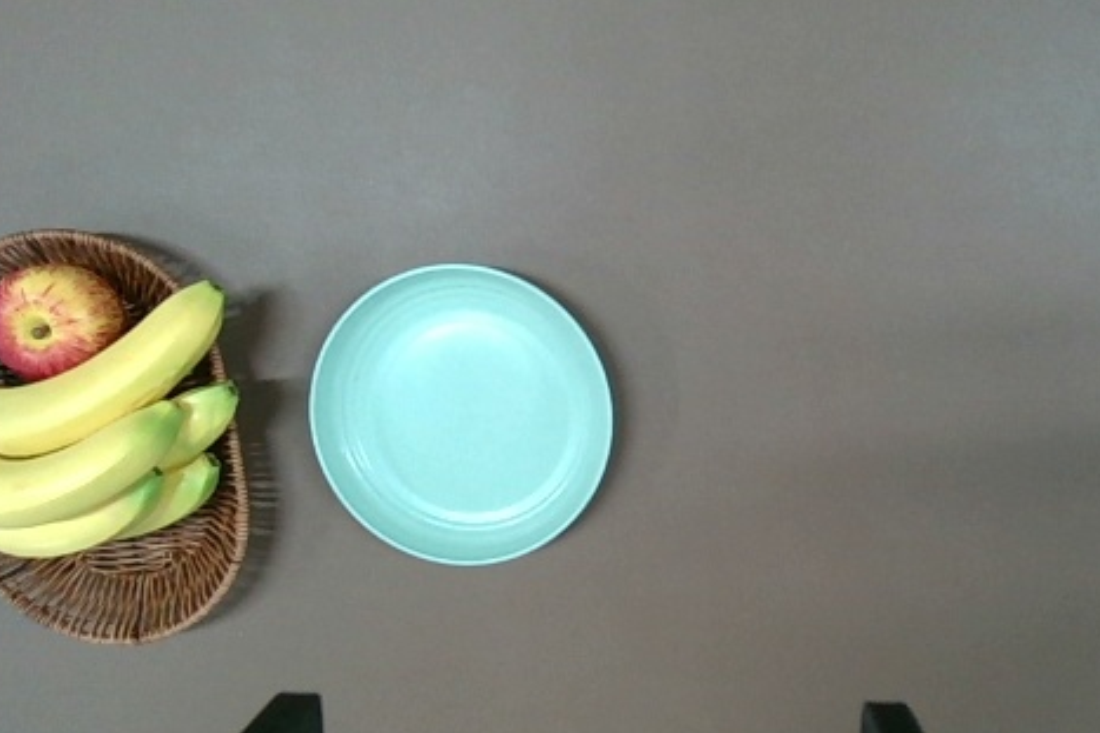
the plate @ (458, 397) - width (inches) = 8
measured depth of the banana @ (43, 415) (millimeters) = 533
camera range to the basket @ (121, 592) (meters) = 0.64
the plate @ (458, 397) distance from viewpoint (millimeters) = 611
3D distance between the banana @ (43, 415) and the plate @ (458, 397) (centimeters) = 24
